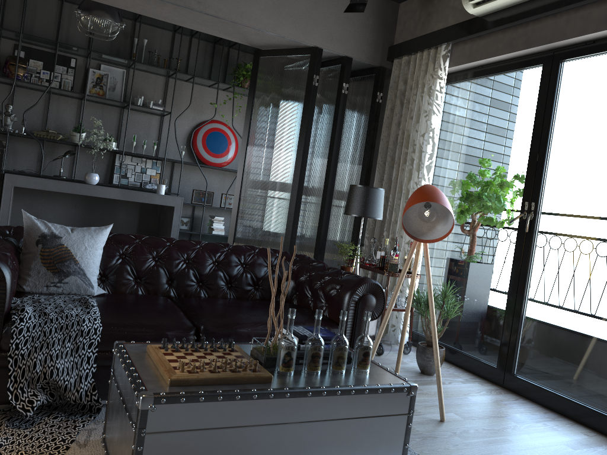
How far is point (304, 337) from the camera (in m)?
2.621
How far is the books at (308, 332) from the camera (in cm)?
263.3
